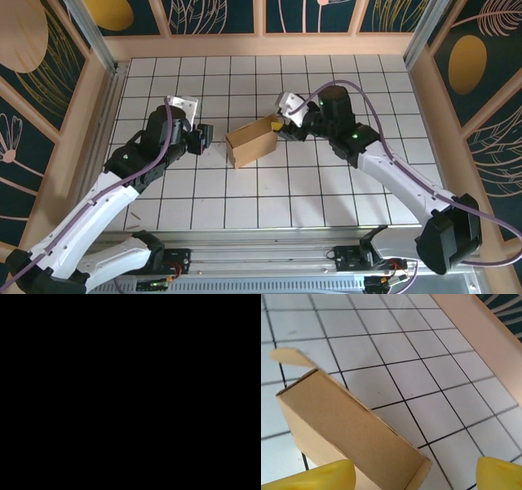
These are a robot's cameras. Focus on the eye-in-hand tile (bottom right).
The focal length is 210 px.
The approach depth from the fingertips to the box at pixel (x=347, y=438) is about 9 centimeters.
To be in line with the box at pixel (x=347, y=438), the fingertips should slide 6 centimeters left.
